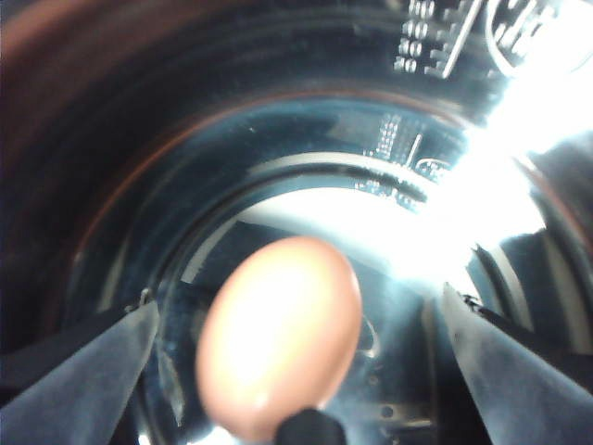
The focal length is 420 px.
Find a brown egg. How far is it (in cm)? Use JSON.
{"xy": [276, 345], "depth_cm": 10.0}
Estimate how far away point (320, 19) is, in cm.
12.4
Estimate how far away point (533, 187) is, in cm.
13.8
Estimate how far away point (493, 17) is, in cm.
10.8
